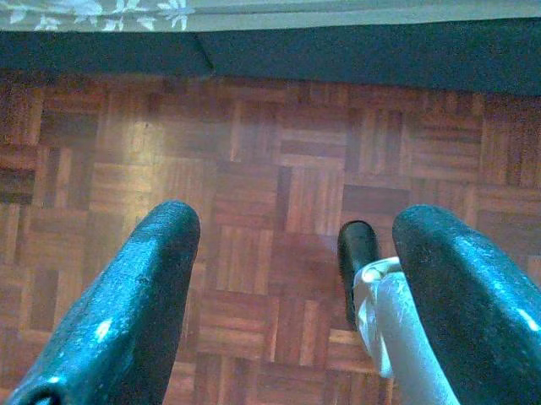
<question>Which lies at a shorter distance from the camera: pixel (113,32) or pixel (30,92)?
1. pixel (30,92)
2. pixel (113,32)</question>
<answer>2.</answer>
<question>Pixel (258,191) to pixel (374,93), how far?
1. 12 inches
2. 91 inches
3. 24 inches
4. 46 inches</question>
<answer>1.</answer>
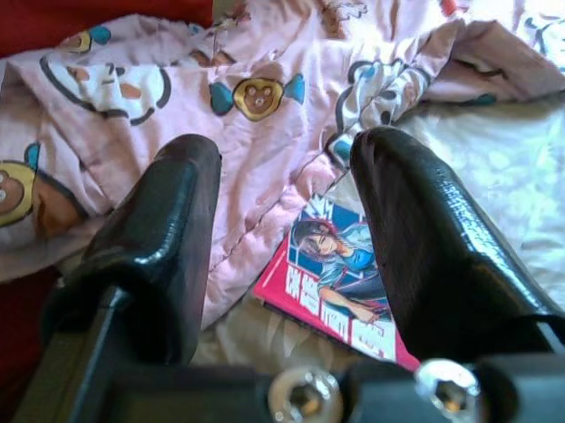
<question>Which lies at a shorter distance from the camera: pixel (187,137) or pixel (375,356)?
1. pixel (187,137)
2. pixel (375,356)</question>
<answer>1.</answer>
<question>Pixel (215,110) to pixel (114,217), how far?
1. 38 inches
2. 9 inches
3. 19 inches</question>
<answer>3.</answer>
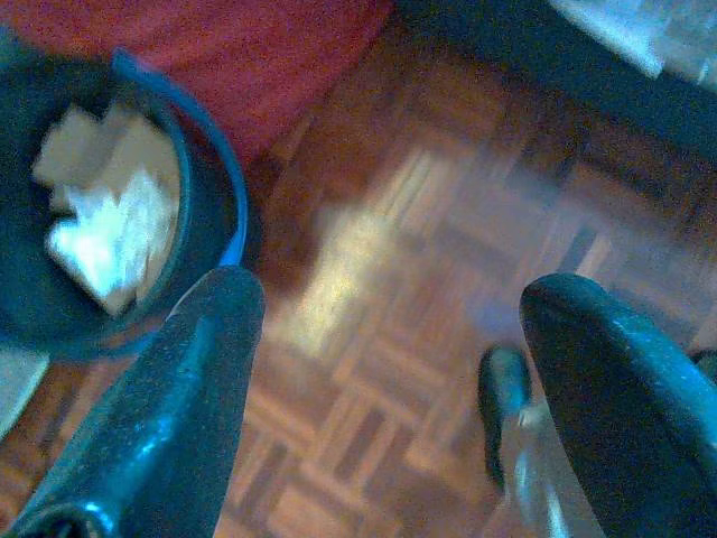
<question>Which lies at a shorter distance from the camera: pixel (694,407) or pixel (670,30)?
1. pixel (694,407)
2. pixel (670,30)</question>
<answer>1.</answer>
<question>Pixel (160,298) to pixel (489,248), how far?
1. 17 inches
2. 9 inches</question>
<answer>1.</answer>
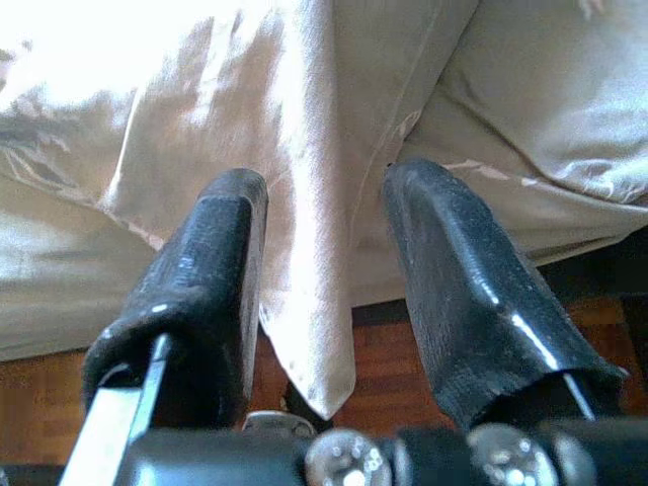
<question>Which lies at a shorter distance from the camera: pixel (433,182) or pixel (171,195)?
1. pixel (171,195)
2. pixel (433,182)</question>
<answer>2.</answer>
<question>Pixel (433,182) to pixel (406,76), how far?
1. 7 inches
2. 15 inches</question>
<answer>1.</answer>
